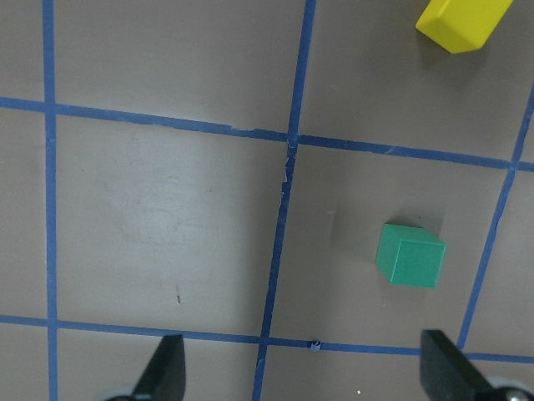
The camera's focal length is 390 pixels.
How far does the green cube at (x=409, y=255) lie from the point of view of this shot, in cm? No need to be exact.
38
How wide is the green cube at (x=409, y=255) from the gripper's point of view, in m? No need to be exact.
0.07
